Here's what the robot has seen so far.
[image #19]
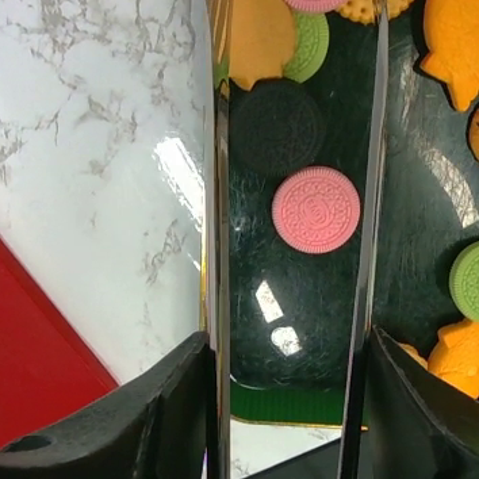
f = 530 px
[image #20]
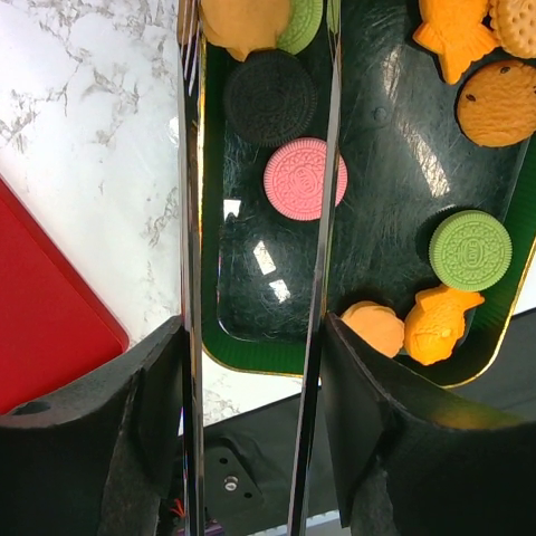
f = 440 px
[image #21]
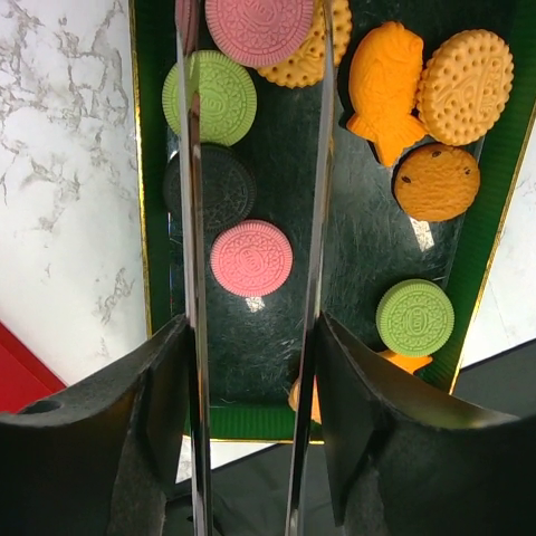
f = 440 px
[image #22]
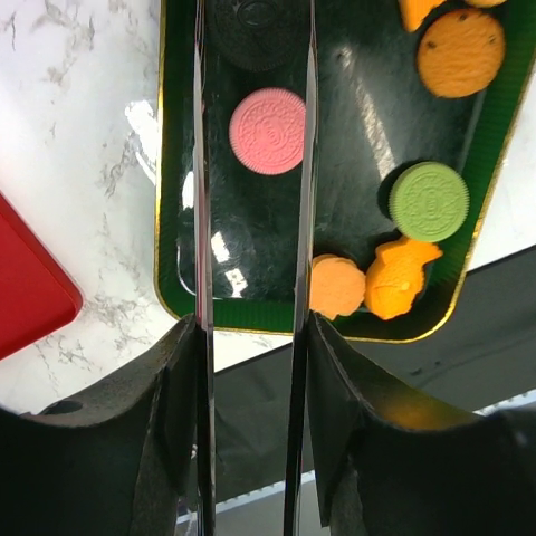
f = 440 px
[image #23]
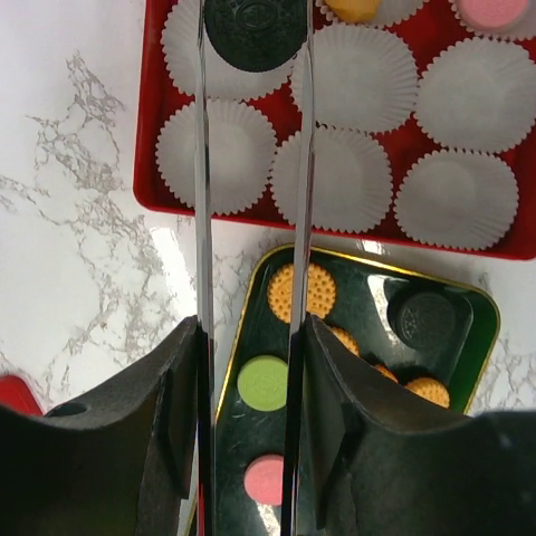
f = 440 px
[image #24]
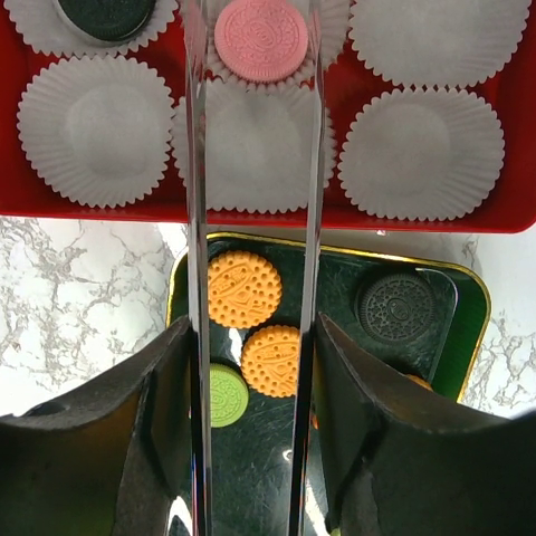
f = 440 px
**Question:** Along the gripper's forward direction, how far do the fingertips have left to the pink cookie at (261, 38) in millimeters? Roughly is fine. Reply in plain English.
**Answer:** Depth-wise, along the approach, the pink cookie at (261, 38) lies in front of the fingers by 132 mm.

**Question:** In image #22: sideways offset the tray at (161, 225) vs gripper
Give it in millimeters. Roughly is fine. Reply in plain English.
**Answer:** The left/right gap between the gripper fingers and the tray at (161, 225) measures 50 mm left.

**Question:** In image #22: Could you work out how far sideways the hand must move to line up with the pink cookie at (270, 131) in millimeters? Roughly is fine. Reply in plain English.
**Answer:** For the fingers to line up with the pink cookie at (270, 131), the hand should shift 10 mm right.

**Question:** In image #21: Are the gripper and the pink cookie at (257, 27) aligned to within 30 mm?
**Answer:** no

